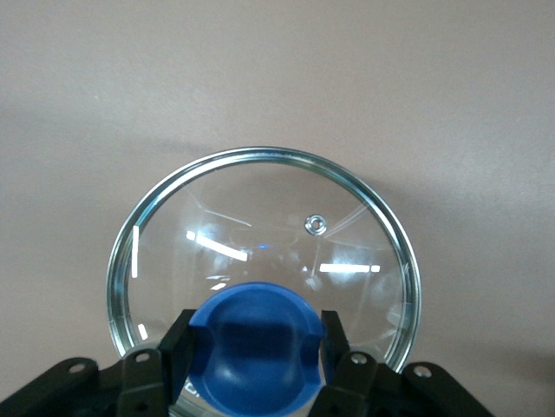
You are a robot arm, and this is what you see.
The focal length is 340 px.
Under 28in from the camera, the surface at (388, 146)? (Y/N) Y.
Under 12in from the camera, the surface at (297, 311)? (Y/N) Y.
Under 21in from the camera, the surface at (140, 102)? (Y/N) Y.
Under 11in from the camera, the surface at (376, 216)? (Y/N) Y.
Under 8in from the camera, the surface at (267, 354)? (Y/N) Y.
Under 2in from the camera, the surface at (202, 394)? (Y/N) N.
